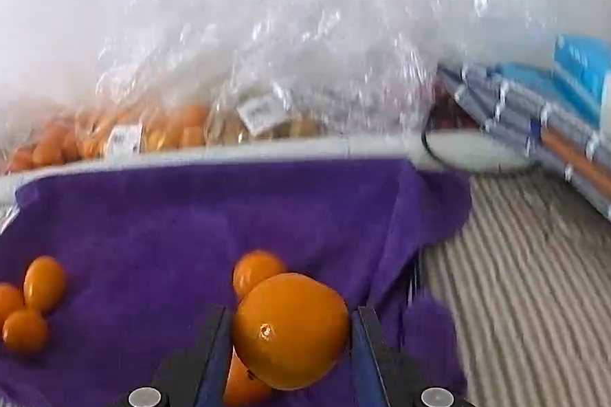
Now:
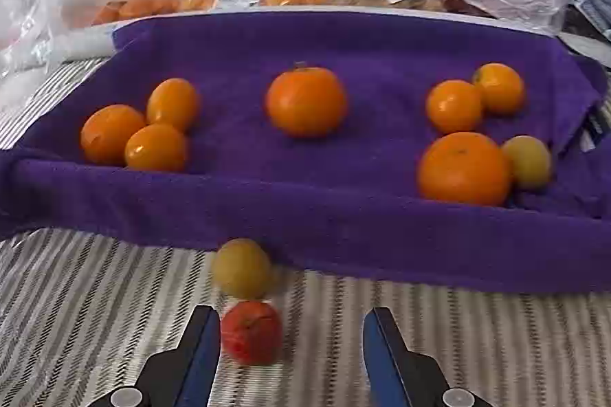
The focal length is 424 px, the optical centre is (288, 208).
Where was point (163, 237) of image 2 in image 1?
[28, 406]
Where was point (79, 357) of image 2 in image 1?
out of view
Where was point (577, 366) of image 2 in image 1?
out of view
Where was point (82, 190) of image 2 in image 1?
out of view
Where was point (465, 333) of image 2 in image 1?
out of view
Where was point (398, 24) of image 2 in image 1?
[244, 170]
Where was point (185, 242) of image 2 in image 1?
out of view
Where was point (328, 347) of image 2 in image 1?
out of view
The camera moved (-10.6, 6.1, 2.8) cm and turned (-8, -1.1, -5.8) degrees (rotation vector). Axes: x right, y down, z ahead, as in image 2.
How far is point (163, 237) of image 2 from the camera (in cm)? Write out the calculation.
Match in image 1: (28, 406)
Lens distortion: too large to triangulate
Estimated depth ≈ 19.0 cm
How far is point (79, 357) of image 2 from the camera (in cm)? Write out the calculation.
Match in image 1: out of view, so can't triangulate
Estimated depth ≈ 15.4 cm
